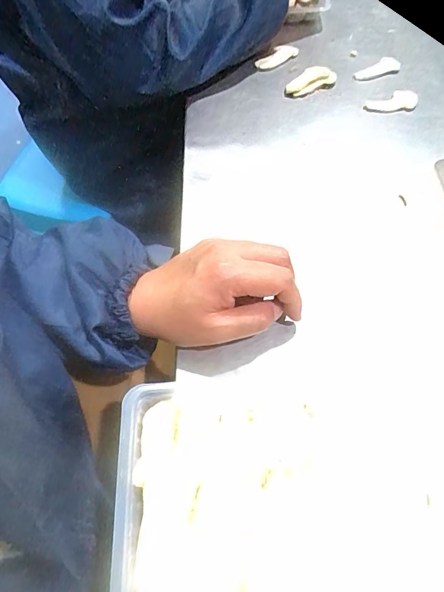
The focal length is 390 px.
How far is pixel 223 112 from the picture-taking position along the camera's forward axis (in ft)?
1.594

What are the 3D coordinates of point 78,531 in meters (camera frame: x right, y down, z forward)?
(-0.090, 0.148, 0.245)

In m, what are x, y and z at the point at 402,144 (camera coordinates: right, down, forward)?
(0.204, -0.172, 0.442)

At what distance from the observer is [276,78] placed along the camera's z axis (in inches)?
20.55

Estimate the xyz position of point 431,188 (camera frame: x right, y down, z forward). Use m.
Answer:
(0.223, -0.115, 0.416)

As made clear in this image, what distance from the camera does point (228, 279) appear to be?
10.94 inches

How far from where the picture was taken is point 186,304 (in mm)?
281

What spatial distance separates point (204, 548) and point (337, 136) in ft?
1.443

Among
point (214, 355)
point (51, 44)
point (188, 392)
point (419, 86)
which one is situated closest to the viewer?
point (188, 392)

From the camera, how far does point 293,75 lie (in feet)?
1.712

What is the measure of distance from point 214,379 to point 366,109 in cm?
39.6

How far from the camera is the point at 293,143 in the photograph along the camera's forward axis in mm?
466

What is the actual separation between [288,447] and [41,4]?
515mm

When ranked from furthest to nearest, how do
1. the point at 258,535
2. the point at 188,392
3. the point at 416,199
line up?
the point at 416,199 > the point at 188,392 > the point at 258,535

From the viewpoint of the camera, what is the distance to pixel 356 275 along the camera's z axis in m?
0.394

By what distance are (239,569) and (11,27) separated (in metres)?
0.600

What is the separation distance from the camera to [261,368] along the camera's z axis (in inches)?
11.99

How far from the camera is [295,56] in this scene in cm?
56.2

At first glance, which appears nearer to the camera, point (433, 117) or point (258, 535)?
point (258, 535)

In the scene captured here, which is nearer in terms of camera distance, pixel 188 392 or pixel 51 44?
pixel 188 392

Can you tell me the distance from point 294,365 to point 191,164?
251 mm

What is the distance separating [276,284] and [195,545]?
7.00 inches

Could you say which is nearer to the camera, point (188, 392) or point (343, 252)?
point (188, 392)
